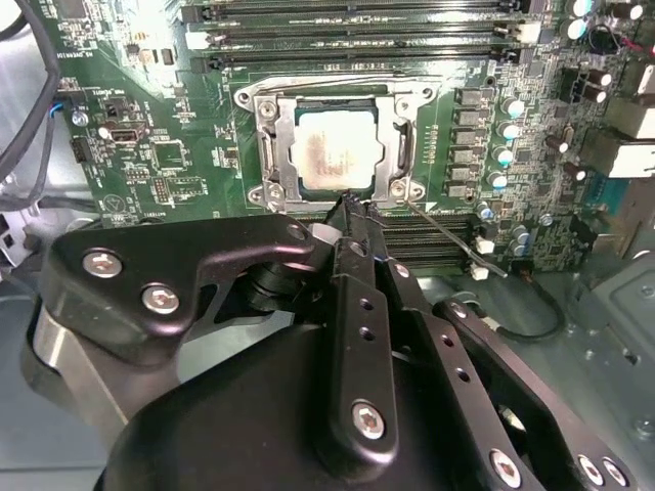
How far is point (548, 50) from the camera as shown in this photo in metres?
0.197

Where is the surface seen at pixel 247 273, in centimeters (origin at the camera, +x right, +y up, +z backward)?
(-2.0, -0.8, -10.6)

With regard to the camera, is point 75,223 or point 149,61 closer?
point 149,61

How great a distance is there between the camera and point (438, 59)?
0.198m

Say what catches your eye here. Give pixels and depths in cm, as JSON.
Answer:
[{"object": "cpu cover", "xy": [269, 143], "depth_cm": 21.4}, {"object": "thin locking lever", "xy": [450, 233], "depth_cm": 24.8}]

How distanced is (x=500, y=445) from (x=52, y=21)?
24.1 cm

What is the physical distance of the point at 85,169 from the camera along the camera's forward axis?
22.7cm

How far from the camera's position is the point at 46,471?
163 millimetres

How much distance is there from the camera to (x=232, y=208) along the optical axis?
0.241 metres

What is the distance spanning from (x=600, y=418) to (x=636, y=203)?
0.116 meters

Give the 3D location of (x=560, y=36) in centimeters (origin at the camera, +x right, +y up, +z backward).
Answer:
(11.3, 10.0, -19.3)

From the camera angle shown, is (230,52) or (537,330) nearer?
(230,52)

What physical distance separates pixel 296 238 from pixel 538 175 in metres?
0.184

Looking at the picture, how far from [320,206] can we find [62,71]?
0.148 meters

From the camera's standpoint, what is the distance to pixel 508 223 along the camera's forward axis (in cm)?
24.9

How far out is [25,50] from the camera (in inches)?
8.09

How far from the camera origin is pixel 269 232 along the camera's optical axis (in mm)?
104

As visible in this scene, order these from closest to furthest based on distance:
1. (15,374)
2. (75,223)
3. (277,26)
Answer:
(277,26)
(15,374)
(75,223)
